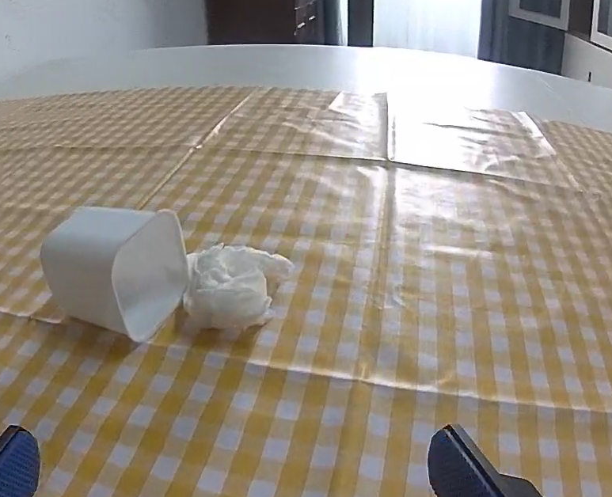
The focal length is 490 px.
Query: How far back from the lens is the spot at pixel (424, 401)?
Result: 22.2 cm
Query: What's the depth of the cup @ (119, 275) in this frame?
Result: 22.5 cm
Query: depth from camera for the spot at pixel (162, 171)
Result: 43.6 cm
